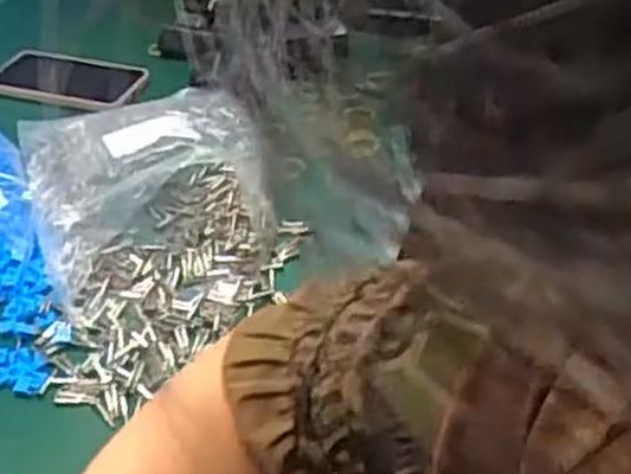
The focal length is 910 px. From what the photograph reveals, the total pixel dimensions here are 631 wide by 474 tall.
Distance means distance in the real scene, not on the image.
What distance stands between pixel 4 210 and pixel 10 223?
0.014 metres

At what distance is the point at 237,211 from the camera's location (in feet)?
2.465

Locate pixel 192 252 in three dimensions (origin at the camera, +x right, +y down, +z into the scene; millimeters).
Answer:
(-98, 13, 719)

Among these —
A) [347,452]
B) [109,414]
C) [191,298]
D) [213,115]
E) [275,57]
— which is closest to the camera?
[347,452]

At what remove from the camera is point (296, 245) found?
2.412ft

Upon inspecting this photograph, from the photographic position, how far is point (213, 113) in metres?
0.859

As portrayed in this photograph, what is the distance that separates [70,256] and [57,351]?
89mm

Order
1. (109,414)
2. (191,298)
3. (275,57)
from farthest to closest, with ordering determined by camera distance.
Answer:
(275,57) → (191,298) → (109,414)

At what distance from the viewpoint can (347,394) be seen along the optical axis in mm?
376

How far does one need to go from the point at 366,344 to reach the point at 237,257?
0.350 m

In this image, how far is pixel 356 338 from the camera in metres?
0.385

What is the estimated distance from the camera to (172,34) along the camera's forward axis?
966mm

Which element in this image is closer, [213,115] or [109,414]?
[109,414]

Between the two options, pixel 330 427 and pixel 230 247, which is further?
pixel 230 247

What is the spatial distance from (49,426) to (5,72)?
1.657ft

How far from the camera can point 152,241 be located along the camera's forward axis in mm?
747

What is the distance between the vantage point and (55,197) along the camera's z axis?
0.768m

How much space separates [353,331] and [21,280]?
398 millimetres

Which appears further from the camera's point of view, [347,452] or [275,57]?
[275,57]

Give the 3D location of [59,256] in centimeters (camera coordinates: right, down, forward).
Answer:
(-20.2, 1.6, 71.2)

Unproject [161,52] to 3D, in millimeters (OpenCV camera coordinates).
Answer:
(-170, -202, 989)

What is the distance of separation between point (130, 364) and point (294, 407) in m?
0.259

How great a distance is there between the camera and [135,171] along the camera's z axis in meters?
0.700
